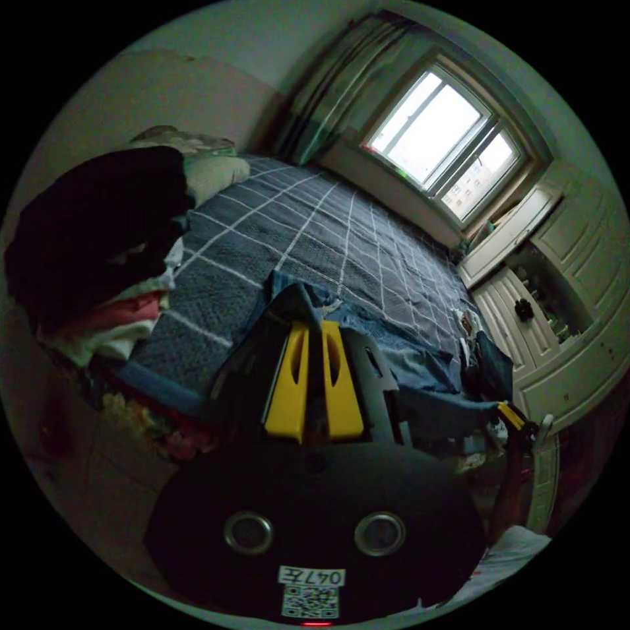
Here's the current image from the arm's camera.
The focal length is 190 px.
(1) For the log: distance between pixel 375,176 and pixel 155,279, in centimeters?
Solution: 249.7 centimeters or so.
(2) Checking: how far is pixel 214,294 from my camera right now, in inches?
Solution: It's about 17.0 inches away.
